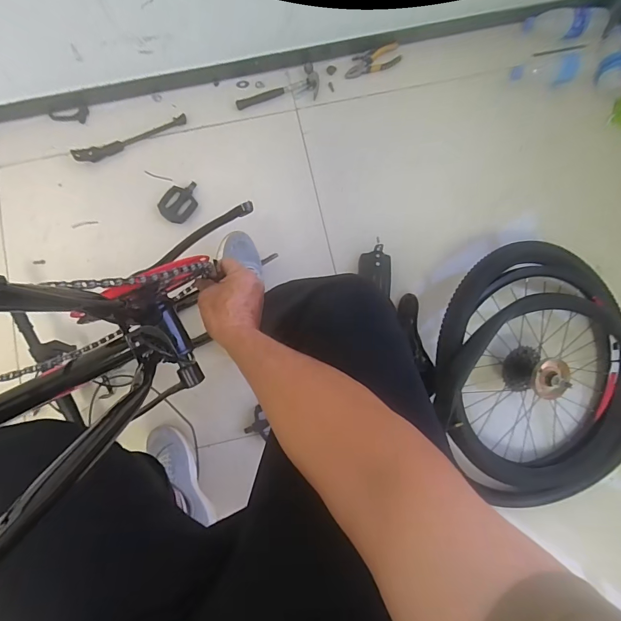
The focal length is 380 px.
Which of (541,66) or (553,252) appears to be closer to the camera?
(553,252)

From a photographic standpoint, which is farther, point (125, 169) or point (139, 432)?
point (125, 169)

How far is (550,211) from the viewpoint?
1.087 m

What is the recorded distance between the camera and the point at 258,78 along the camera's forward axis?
99.9cm

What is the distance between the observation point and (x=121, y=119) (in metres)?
0.965

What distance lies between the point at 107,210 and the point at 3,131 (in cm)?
35.6

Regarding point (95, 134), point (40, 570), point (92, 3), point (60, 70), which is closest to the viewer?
point (40, 570)

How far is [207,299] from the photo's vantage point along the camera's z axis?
0.449 m

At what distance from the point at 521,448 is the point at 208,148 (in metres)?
1.054

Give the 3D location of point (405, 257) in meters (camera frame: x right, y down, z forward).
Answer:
(0.231, -0.130, 0.933)

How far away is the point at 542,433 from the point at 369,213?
642 millimetres

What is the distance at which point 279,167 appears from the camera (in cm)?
96.1

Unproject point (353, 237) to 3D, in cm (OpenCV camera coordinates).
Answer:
(10.7, -18.5, 95.7)

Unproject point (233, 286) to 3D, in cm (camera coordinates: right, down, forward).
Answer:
(-9.3, -2.9, 45.1)

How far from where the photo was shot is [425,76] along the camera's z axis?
3.187ft

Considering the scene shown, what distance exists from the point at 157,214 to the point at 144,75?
0.343 meters

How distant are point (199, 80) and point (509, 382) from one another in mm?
1085

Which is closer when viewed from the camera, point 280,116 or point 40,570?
point 40,570

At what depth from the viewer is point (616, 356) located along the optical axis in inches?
34.69

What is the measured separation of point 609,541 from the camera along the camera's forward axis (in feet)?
4.567

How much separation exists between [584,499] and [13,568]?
69.40 inches

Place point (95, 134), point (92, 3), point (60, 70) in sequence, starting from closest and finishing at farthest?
point (92, 3) < point (60, 70) < point (95, 134)

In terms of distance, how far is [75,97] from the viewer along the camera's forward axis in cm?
94.9
